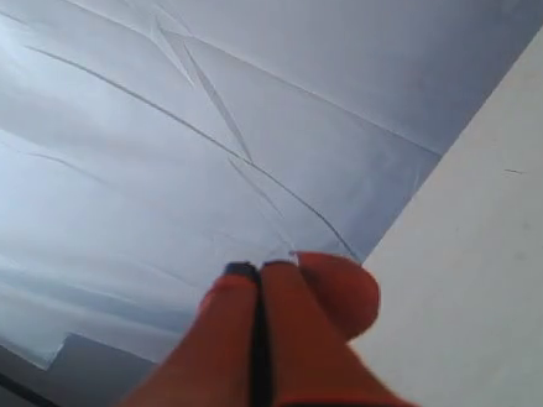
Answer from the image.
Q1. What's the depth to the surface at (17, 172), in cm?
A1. 89.3

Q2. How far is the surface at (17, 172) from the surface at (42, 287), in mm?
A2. 228

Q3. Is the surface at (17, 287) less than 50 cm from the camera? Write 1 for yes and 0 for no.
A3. 0

